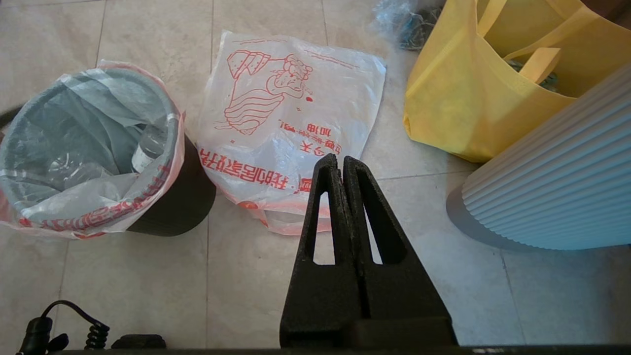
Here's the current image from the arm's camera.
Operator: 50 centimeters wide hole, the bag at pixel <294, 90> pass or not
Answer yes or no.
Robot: Yes
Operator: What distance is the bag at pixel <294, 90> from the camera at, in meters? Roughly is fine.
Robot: The camera is 0.64 meters from the bag at pixel <294, 90>.
